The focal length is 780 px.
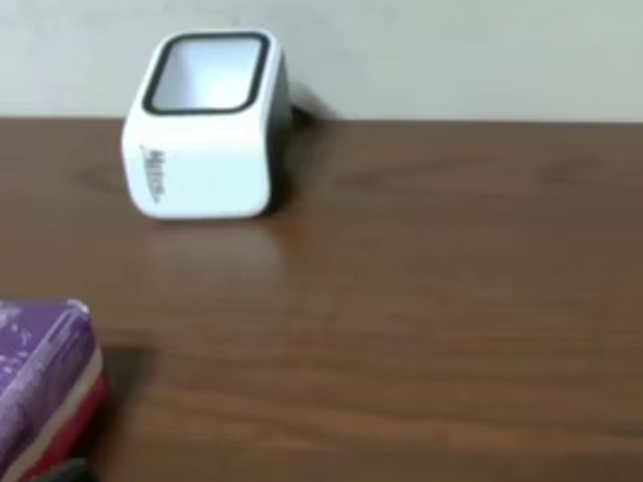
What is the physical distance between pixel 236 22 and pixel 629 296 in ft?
1.229

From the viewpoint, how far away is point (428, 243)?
1.513 ft

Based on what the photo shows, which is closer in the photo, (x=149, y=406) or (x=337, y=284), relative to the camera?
(x=149, y=406)

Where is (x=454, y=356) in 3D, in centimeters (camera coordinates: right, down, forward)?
(6.4, 5.5, 37.0)

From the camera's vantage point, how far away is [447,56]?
1.928 ft

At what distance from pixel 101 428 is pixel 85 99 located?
38.8 cm

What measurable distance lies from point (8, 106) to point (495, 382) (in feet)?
1.703

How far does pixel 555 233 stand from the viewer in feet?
1.477

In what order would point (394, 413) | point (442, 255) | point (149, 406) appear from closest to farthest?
point (394, 413) < point (149, 406) < point (442, 255)

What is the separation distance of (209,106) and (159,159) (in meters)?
0.050

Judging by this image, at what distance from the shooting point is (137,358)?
405 millimetres

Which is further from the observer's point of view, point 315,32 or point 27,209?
point 315,32

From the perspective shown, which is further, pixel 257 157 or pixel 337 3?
pixel 337 3

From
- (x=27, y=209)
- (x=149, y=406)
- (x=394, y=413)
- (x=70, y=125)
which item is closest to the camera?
(x=394, y=413)

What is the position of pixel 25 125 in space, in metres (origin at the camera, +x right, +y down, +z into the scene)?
(-0.231, -0.093, 0.684)

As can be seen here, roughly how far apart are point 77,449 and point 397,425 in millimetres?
134

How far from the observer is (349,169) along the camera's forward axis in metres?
0.555

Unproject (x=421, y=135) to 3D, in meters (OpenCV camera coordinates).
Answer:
(0.077, -0.080, 0.590)

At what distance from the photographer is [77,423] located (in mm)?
341

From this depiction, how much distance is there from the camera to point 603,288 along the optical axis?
15.63 inches

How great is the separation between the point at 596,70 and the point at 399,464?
0.373 m

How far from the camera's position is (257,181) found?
495 mm

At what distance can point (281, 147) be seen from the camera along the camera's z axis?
0.543m
